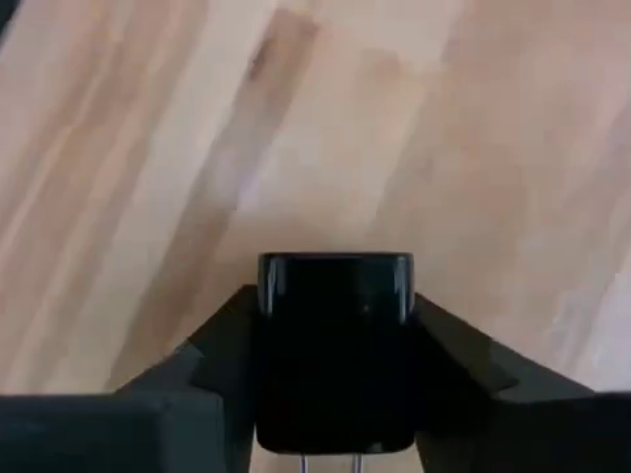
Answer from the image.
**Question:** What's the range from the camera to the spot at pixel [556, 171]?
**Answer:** 4.7 in, roughly.

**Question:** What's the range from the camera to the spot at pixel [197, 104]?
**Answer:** 4.3 in, roughly.

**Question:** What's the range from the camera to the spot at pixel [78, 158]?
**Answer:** 4.2 in, roughly.

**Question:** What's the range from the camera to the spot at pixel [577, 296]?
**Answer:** 4.6 in, roughly.

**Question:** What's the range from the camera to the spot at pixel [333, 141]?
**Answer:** 4.4 in, roughly.

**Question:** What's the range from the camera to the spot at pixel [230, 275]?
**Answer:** 4.3 in, roughly.

